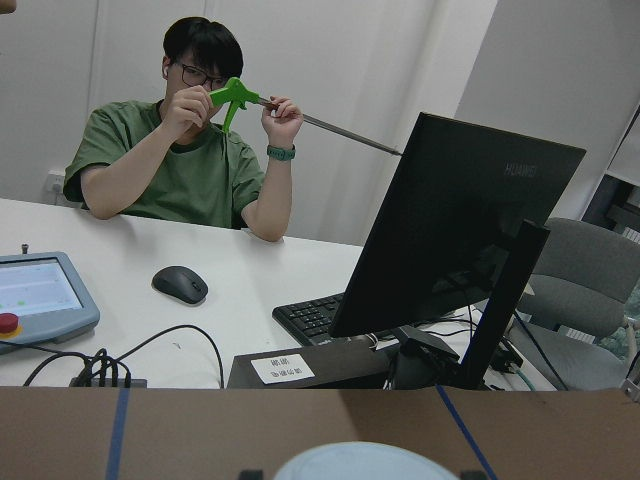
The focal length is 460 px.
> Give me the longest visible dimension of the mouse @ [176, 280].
roughly 9.8 centimetres
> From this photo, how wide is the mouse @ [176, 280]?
roughly 6.0 centimetres
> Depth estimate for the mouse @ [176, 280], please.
roughly 85.1 centimetres
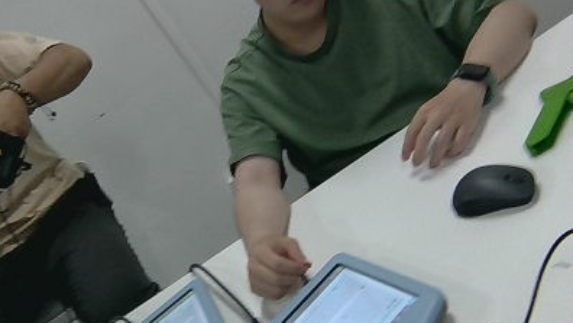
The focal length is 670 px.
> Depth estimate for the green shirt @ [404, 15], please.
roughly 119.4 centimetres
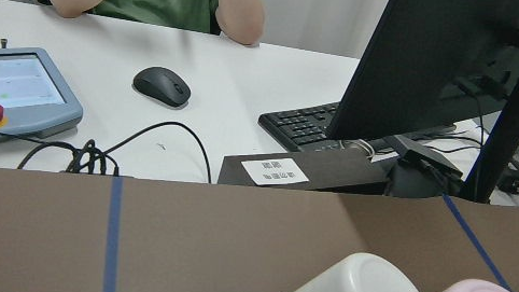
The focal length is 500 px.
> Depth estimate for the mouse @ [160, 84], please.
roughly 86.0 centimetres
